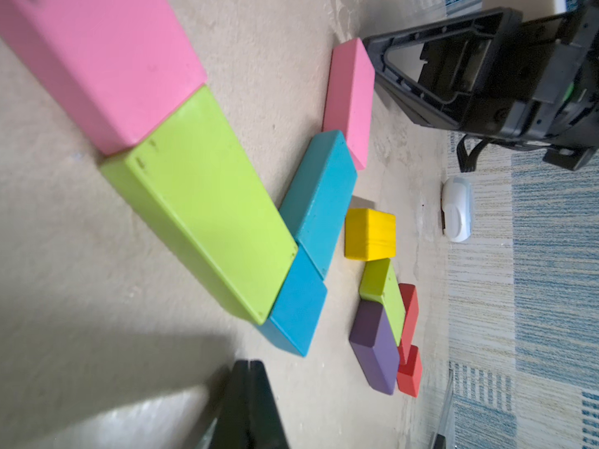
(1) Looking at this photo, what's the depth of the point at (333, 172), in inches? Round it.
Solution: 5
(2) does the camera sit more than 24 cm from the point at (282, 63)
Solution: no
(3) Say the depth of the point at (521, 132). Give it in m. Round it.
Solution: 0.19
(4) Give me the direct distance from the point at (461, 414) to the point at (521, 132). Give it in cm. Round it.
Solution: 69
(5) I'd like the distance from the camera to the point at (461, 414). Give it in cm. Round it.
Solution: 68
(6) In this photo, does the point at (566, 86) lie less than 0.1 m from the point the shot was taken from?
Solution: no
